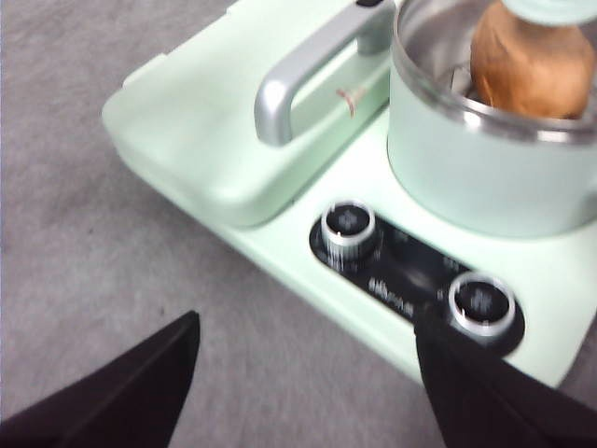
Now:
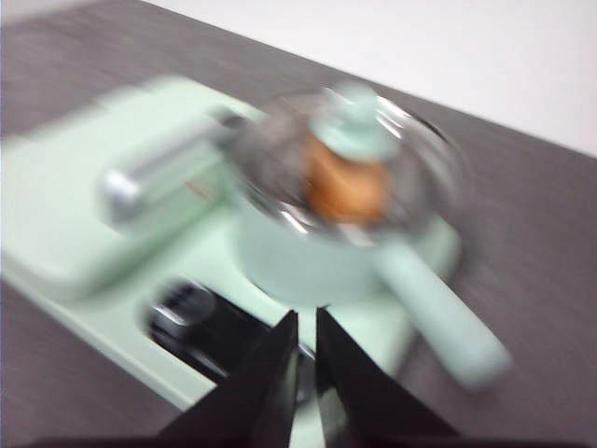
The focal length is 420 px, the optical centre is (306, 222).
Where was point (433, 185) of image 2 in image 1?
out of view
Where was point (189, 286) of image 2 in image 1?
[348, 203]
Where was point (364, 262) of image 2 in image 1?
[572, 170]
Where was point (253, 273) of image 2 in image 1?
[413, 189]
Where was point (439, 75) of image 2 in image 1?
out of view
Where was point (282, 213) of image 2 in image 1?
[466, 113]
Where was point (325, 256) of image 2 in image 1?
[519, 164]
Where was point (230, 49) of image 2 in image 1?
out of view
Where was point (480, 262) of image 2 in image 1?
out of view
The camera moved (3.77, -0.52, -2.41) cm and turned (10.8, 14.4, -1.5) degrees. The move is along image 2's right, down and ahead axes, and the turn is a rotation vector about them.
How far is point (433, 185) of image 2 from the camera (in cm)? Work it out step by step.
Same point in image 1: out of view, so can't triangulate
Depth by eye: about 29.4 cm
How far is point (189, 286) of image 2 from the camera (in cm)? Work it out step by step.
Same point in image 1: (348, 203)
Lens distortion: small
Without the rotation = (348, 203) rotated by (-10.8, -14.4, 1.5) degrees = (241, 283)
Parallax in x = 241 - 189 = 52 px
Pixels from centre = 241 - 306 = -65 px
Depth = (focal length * move right - pixels from centre * move ahead) / parallax = (420 * 3.77 - (-65) * (-2.41)) / 52 = (1583.4 - 156.65) / 52 = 1426.75 / 52 = 27.4 cm
